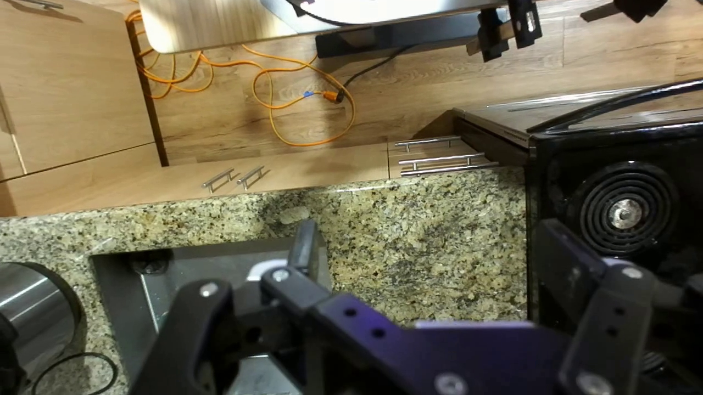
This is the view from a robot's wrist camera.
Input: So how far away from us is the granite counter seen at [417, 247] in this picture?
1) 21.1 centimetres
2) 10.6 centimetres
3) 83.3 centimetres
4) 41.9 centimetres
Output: 3
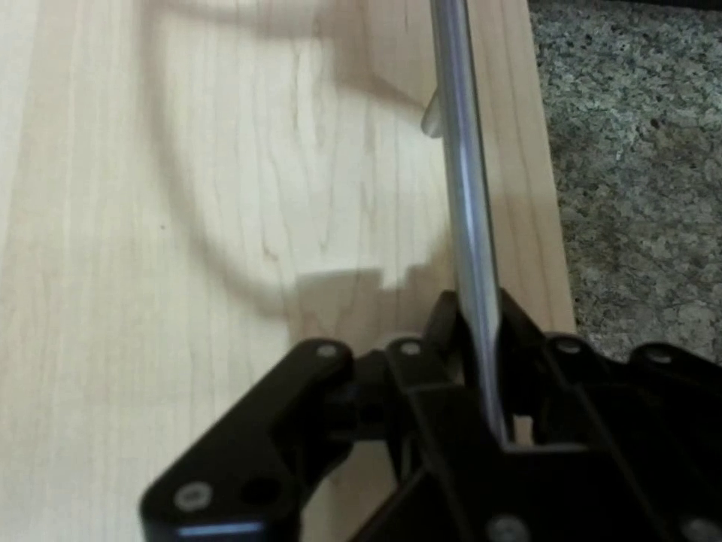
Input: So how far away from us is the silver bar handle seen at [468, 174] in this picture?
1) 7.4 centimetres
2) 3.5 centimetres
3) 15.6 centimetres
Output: 3
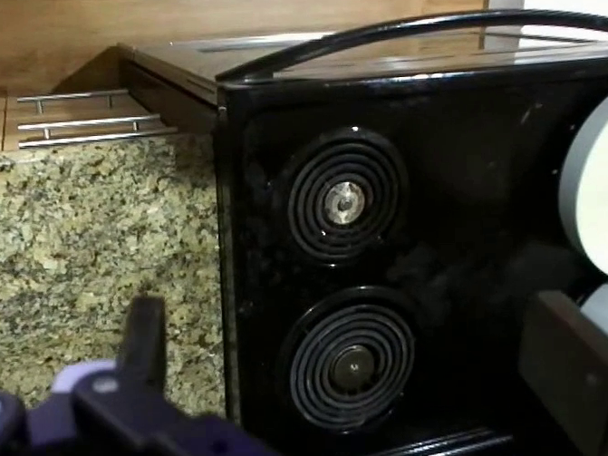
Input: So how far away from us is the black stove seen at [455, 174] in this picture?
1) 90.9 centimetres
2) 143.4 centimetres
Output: 1
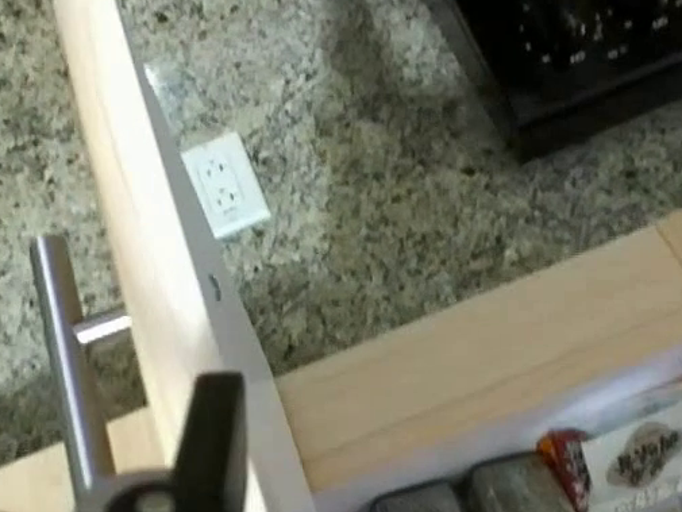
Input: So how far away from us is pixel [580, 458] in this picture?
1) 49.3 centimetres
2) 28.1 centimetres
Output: 1
